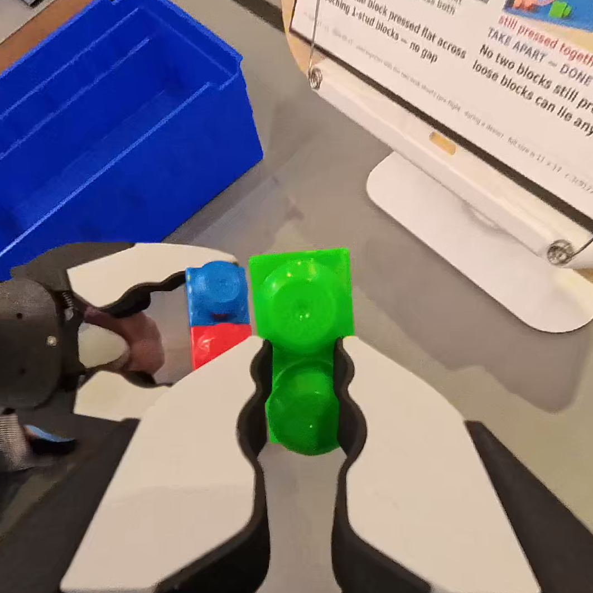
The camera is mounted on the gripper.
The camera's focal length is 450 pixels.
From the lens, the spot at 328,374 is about 13.0 cm away.
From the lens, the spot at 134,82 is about 56.7 cm away.
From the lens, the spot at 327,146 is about 47.9 cm away.
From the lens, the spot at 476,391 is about 31.8 cm away.
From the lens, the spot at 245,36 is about 60.1 cm away.
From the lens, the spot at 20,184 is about 55.0 cm away.
